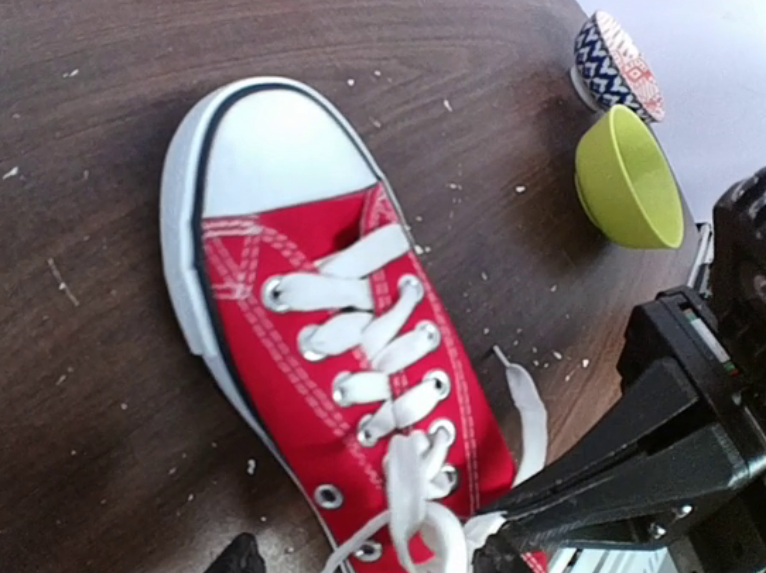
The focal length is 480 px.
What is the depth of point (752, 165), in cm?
46.5
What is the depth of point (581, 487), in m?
0.120
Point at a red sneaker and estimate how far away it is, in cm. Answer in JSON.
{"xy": [307, 304], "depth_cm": 12.8}
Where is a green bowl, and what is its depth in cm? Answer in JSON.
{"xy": [628, 191], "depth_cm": 26.5}
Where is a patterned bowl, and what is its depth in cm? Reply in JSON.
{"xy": [612, 75], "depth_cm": 31.6}
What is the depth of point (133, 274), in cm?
14.5
